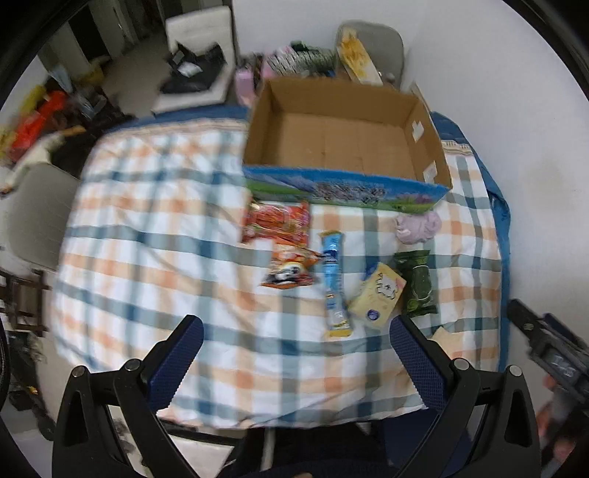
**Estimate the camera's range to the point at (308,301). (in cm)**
about 38cm

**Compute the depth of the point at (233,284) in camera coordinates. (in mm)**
about 370mm

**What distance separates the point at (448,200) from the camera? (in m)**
about 0.43m

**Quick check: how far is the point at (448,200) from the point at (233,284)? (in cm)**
about 49cm

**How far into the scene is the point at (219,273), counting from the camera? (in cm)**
about 37cm

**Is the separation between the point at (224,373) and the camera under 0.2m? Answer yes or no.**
no

